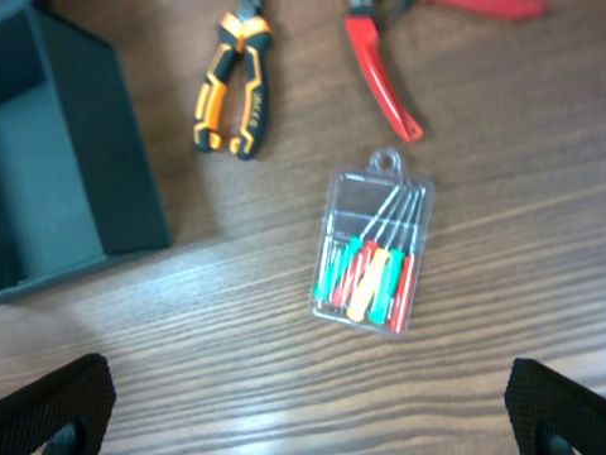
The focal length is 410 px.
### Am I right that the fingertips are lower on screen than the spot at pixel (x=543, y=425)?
no

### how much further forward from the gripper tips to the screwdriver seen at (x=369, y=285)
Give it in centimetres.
17.2 cm

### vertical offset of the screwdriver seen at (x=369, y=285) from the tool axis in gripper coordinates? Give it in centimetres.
down by 8.5 cm

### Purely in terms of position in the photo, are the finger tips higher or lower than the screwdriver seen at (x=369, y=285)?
lower

